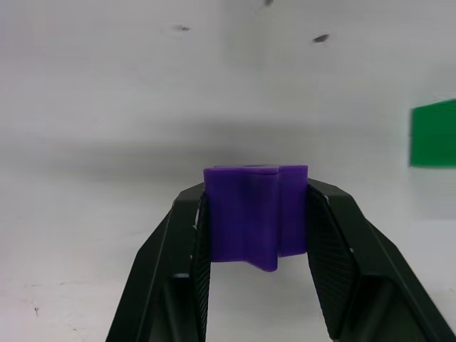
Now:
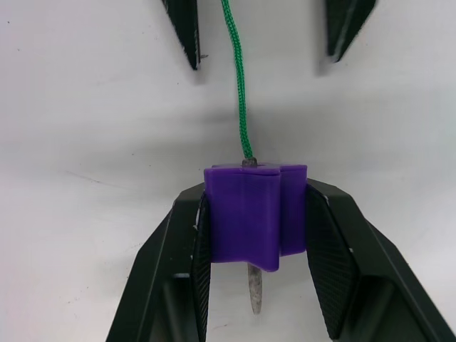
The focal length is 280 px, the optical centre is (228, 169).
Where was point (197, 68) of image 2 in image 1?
moved
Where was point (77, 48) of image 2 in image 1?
out of view
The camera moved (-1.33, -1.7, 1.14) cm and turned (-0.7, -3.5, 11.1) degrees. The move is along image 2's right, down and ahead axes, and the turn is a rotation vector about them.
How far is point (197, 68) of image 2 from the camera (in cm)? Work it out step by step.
Match in image 1: it moved, so can't triangulate
Estimated depth ≈ 10.2 cm
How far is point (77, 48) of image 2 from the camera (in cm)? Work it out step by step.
Match in image 1: out of view, so can't triangulate
Estimated depth ≈ 10.1 cm
